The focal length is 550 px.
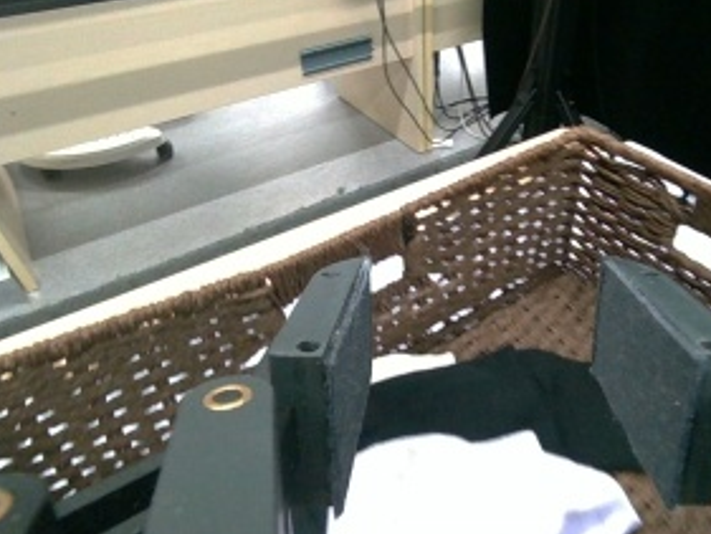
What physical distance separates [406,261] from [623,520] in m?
0.179

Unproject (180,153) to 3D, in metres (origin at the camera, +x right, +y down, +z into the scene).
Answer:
(-0.576, -0.381, 1.934)

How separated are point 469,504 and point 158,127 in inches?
79.21

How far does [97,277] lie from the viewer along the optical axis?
147.4 centimetres

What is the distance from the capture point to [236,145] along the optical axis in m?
1.944

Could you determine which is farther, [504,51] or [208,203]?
[208,203]

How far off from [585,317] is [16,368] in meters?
0.328

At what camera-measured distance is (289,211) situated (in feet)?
5.325

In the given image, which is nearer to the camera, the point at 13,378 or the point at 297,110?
the point at 13,378

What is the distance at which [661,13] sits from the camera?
4.070ft

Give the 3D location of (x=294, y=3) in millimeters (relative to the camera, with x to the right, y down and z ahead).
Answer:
(-146, -651, 1390)

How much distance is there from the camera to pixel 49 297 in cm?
143.4

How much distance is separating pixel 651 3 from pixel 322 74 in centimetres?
85.9

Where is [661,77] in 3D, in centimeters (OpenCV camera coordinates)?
(77.0, -48.0, 129.3)

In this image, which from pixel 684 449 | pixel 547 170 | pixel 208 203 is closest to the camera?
pixel 684 449

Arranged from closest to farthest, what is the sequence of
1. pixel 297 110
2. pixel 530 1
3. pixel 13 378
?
pixel 13 378 → pixel 530 1 → pixel 297 110

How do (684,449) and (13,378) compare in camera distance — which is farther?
(13,378)

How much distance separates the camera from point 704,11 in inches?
44.89

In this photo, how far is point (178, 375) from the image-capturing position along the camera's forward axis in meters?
0.289

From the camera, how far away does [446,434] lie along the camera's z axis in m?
0.293

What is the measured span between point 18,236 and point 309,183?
774mm

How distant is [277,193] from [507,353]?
143.5 centimetres

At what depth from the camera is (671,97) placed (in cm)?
128.6
